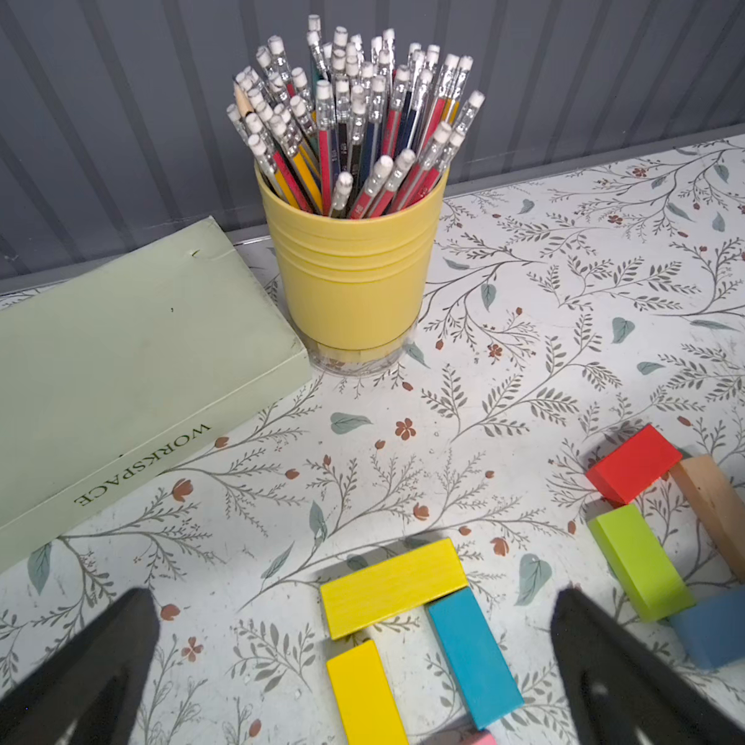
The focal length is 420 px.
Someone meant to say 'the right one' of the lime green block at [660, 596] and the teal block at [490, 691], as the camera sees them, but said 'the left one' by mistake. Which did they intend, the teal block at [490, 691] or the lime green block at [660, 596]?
The lime green block.
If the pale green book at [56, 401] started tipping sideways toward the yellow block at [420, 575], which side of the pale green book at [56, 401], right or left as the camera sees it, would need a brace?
Right.
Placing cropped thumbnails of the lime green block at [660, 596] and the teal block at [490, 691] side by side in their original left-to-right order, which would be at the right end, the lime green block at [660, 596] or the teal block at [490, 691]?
The lime green block.
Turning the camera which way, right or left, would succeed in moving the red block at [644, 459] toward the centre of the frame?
Right.
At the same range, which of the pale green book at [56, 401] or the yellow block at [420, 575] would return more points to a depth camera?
The pale green book.
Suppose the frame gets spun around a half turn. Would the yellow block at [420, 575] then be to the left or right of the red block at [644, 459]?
Right.
